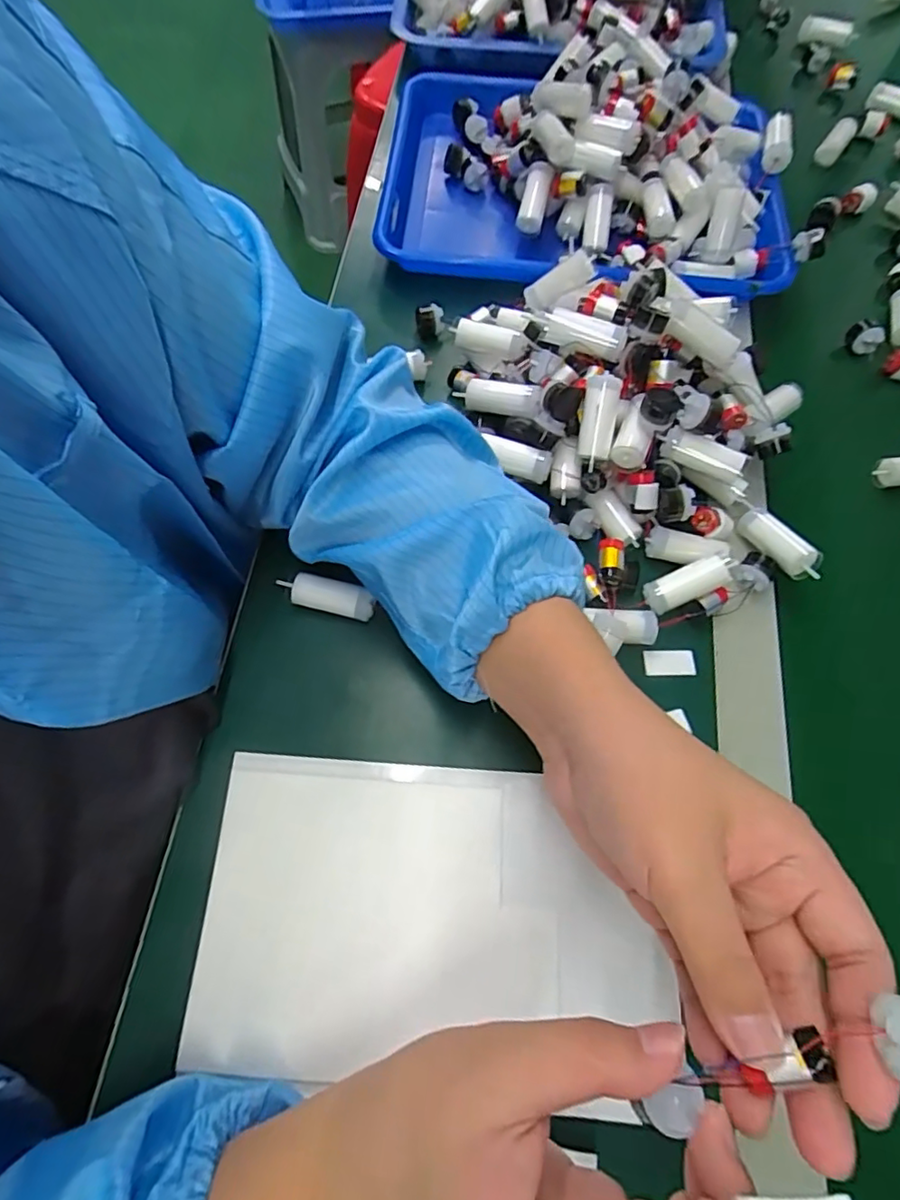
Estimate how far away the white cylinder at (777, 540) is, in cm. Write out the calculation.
Edges: (740, 515), (818, 577)
Physical size ≈ 6.2 cm
Apparent size = √((818 − 740)² + (577 − 515)²) = 100 px
Focal length ≈ 580 px
Depth = focal length × physical size ÷ apparent size = 580 × 6.2 ÷ 100 = 36.0 cm
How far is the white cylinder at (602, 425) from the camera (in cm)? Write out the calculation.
Edges: (607, 371), (589, 465)
Physical size ≈ 5.8 cm
Apparent size = √((607 − 589)² + (465 − 371)²) = 96 px
Depth = focal length × physical size ÷ apparent size = 580 × 5.8 ÷ 96 = 35.0 cm
